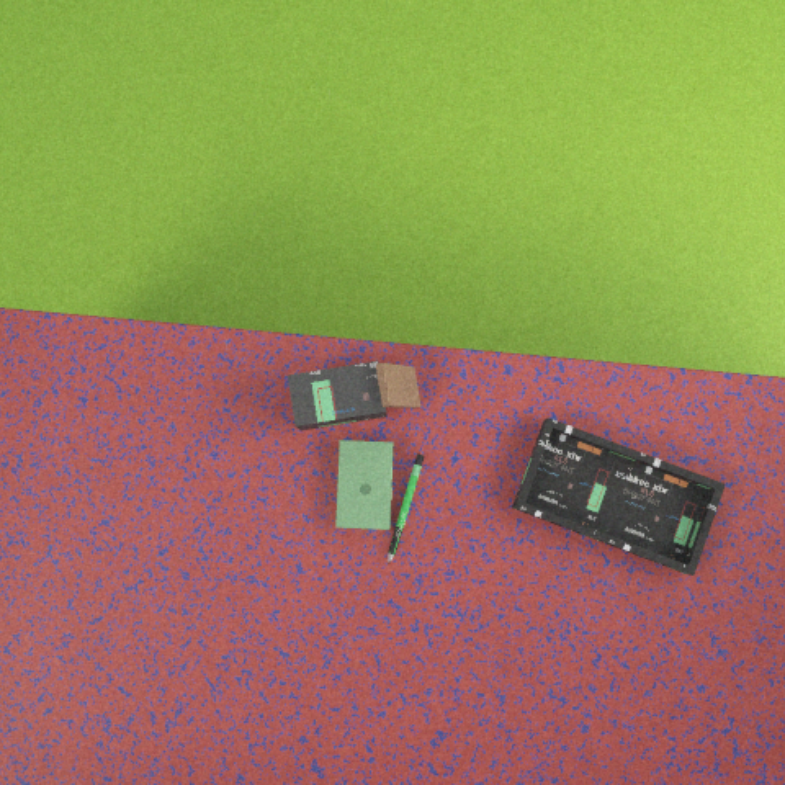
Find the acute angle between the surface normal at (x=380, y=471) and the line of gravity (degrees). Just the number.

0

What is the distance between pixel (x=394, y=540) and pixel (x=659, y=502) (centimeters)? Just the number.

28

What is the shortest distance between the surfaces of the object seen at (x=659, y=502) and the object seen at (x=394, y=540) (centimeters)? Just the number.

10

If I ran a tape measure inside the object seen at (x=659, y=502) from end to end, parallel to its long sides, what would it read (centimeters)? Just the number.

18

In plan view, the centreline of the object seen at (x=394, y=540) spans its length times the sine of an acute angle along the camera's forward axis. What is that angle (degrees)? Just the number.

73

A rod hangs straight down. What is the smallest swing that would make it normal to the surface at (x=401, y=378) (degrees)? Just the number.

66

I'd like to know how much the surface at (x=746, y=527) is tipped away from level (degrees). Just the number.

0

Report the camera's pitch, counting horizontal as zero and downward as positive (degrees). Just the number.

84

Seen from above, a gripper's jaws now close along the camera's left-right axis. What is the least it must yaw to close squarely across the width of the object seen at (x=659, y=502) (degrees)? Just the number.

73

